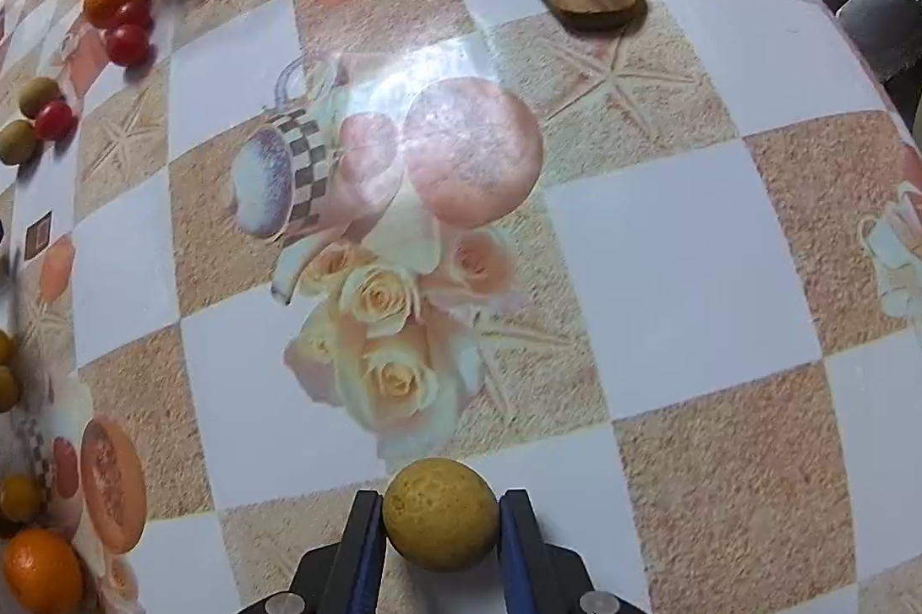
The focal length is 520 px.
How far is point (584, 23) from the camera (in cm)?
13.3
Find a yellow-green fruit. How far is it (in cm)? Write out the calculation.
Position in the image: (439, 511)
Endpoints: (382, 514), (498, 514)
Size in pixels = 498 - 382 = 116 px
Actual size ~ 2.5 cm
Distance from the camera = focal length * actual size / size in pixels = 520 * 2.5 / 116 = 11.2 cm
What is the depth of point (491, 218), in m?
0.14
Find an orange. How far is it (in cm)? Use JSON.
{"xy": [40, 565], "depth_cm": 14.8}
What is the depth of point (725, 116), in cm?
12.1
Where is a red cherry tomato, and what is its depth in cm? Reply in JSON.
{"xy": [124, 42], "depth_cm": 17.0}
